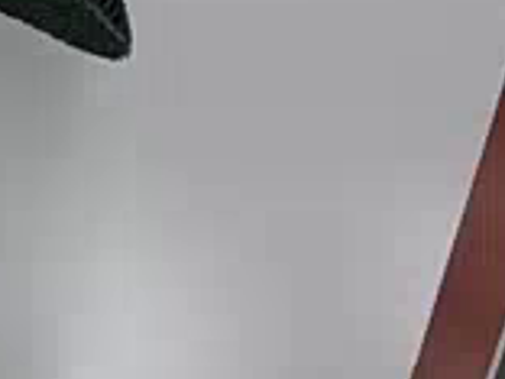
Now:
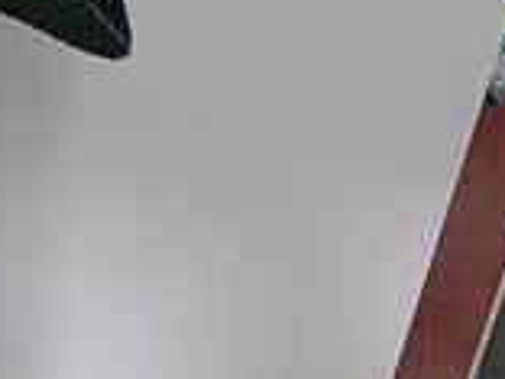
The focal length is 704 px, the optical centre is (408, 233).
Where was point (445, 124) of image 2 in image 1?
[474, 82]
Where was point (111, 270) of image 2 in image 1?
[123, 223]
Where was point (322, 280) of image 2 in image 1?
[346, 243]
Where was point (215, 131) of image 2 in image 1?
[232, 75]
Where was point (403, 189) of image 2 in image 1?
[430, 149]
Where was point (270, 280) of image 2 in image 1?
[292, 241]
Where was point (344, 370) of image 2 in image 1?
[371, 341]
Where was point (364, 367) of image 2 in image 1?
[391, 339]
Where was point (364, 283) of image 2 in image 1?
[390, 249]
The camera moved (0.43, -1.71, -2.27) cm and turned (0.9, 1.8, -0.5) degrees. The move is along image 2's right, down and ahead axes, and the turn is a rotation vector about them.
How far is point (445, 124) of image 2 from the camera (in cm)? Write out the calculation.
In image 1: (474, 82)
Lens distortion: small
Corrected for the turn = (474, 82) rotated by (-0.9, -1.8, 0.5) degrees = (453, 94)
Parallax in y = 94 - 124 = -30 px
Pixels from centre = 94 - 233 = -139 px
Depth = (focal length * move down - pixels from centre * move ahead) / parallax = (704 * (-1.71) - (-139) * (-2.27)) / (-30) = (-1203.84 - 315.53) / (-30) = -1519.37 / (-30) = 50.6 cm
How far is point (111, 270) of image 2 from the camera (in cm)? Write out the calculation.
In image 1: (123, 223)
Lens distortion: small
Corrected for the turn = (123, 223) rotated by (-0.9, -1.8, 0.5) degrees = (97, 231)
Parallax in y = 231 - 270 = -39 px
Pixels from centre = 231 - 233 = -2 px
Depth = (focal length * move down - pixels from centre * move ahead) / parallax = (704 * (-1.71) - (-2) * (-2.27)) / (-39) = (-1203.84 - 4.54) / (-39) = -1208.38 / (-39) = 31.0 cm
